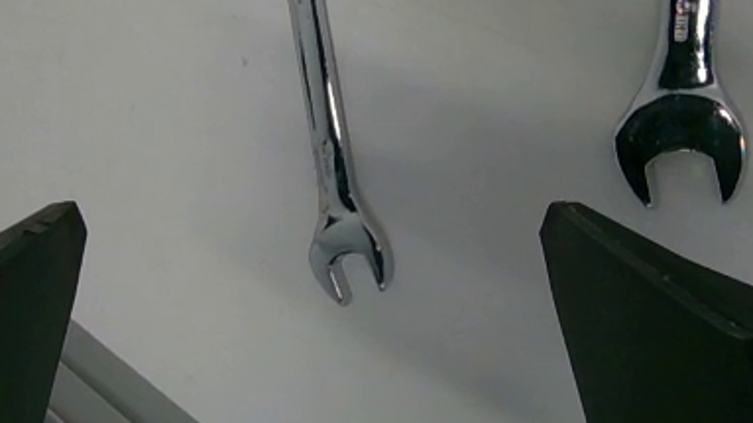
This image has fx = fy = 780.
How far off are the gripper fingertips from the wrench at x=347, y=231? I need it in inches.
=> 4.3in
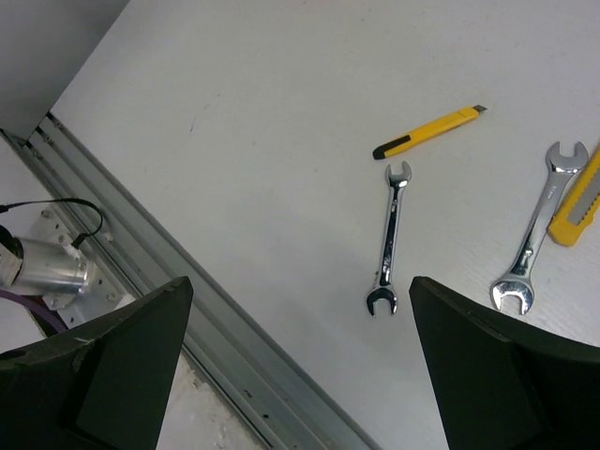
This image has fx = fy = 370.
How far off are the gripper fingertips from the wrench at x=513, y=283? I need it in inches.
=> 9.4in
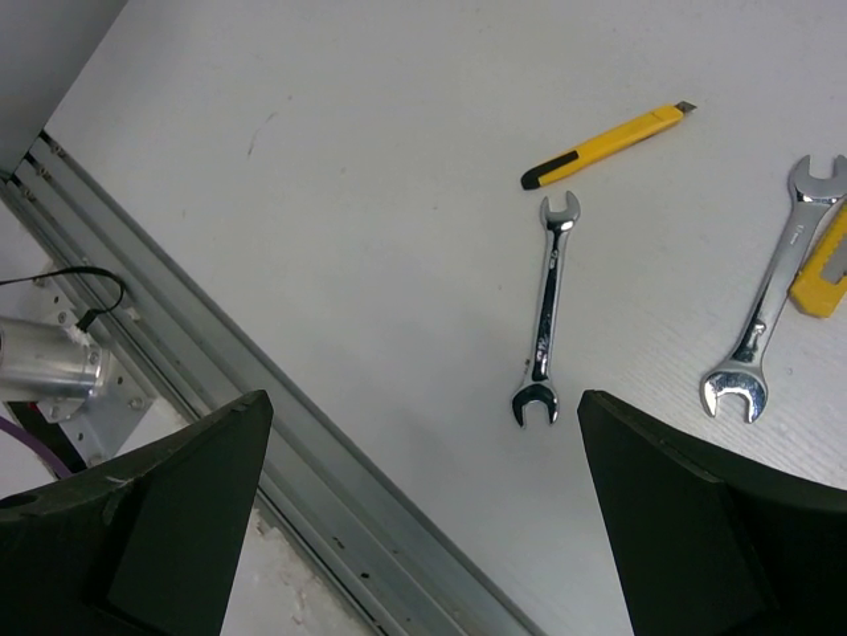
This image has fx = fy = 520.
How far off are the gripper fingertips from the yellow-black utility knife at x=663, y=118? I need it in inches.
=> 10.7in
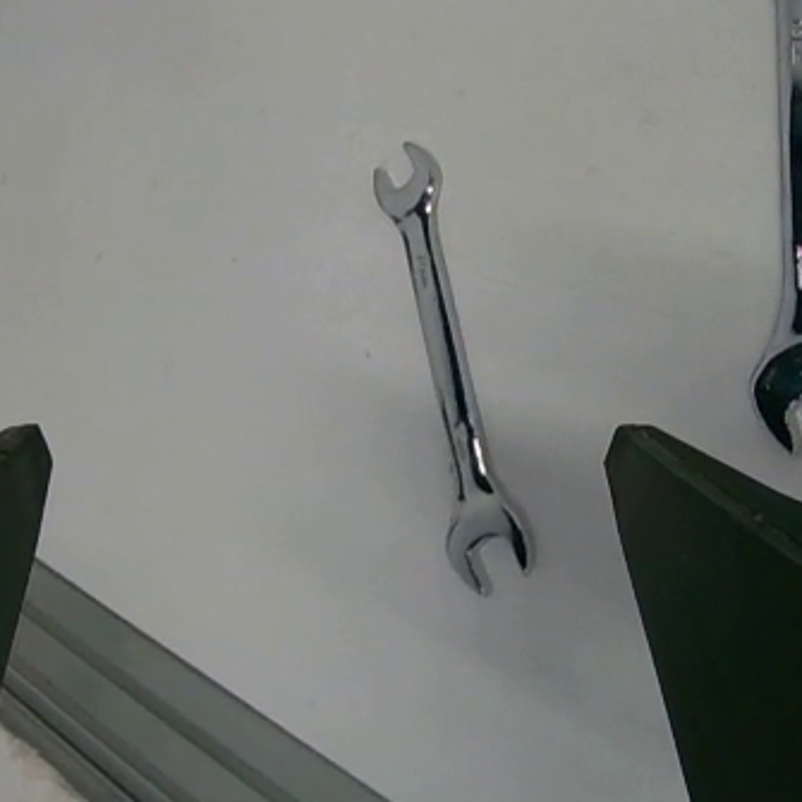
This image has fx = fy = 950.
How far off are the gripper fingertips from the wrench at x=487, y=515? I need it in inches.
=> 6.6in
